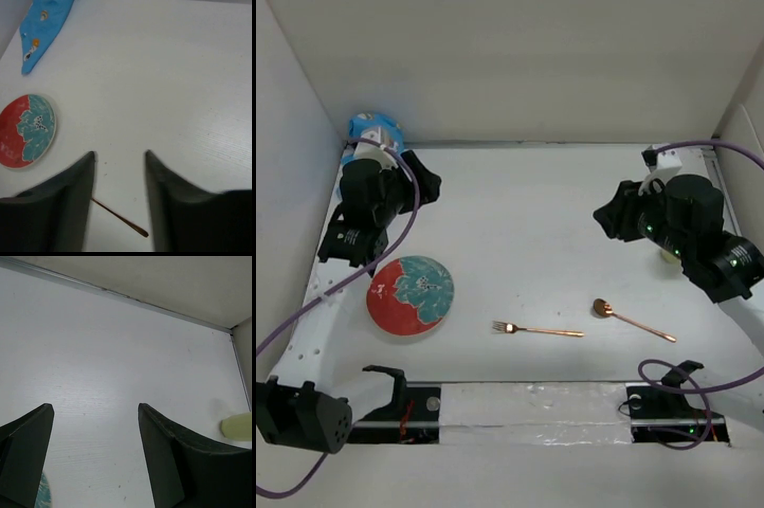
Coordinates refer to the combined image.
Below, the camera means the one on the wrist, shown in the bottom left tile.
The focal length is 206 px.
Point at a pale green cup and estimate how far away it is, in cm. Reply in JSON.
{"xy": [243, 426], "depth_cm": 57.8}
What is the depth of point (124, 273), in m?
0.559
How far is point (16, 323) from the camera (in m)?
0.441
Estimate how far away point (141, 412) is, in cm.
13.6
